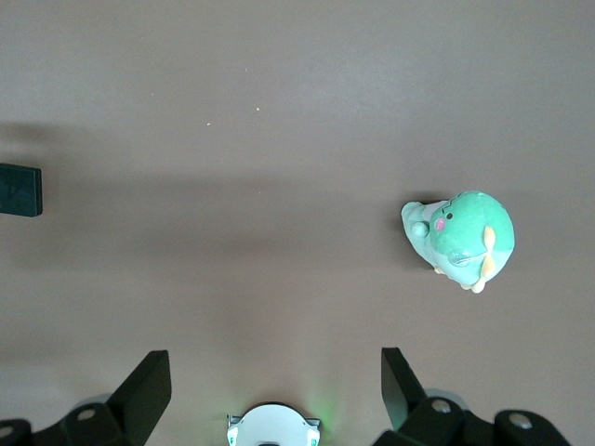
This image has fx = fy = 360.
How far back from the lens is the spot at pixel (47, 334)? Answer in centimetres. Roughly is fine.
around 69 centimetres
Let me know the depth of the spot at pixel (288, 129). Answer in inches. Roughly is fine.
around 23 inches
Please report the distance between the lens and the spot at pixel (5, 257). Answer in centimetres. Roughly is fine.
around 65 centimetres
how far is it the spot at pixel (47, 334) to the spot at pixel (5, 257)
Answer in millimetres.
around 165 millimetres
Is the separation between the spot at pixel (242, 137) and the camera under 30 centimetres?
no
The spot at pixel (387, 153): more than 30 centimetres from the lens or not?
yes
